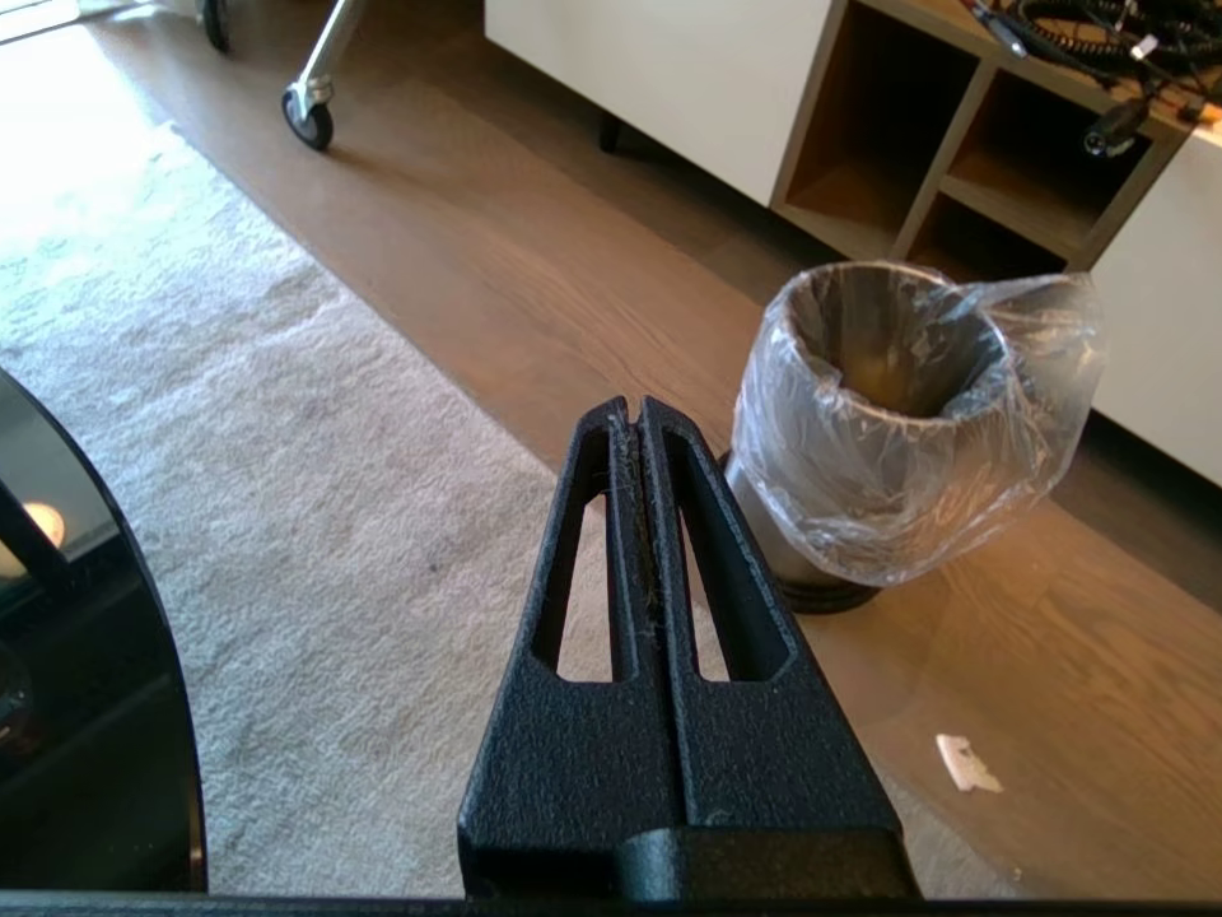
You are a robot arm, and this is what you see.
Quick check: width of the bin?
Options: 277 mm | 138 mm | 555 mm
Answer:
277 mm
